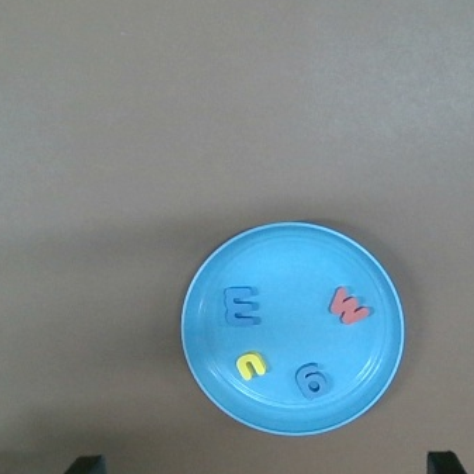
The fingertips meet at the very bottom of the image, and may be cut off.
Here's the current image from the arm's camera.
From this vantage point, how far off is the blue plate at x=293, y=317?
A: 49.9 cm
B: 29.8 cm
A: 49.9 cm
